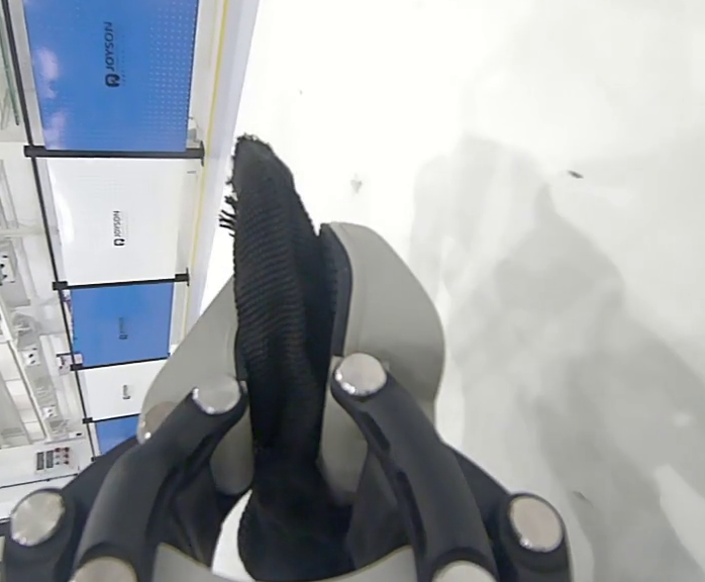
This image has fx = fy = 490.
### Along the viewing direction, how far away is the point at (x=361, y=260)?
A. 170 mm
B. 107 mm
B

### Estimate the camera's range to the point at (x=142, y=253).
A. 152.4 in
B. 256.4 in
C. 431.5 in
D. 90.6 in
A

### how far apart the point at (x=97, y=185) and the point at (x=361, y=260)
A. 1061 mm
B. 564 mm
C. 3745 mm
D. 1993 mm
C

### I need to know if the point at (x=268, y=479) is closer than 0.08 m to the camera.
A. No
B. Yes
A

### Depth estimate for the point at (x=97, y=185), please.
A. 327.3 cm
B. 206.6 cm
A

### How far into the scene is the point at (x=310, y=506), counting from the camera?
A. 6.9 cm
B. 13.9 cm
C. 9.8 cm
C

